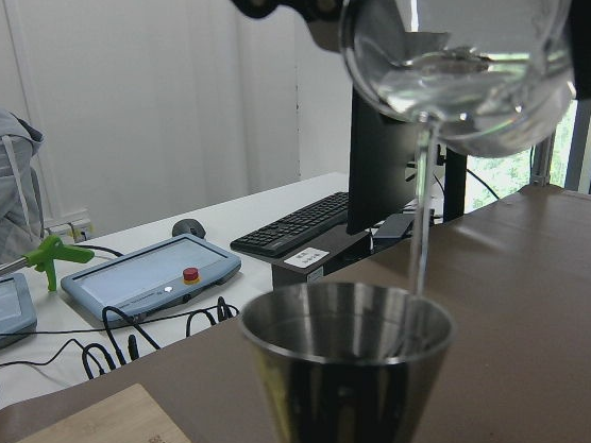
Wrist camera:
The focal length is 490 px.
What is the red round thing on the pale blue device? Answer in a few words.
A red push button
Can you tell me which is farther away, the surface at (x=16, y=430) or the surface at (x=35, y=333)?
surface at (x=35, y=333)
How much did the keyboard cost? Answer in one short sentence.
I can't tell the keyboard's price from a photo.
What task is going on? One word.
Pouring
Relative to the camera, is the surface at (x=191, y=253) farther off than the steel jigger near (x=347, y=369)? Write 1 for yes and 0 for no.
1
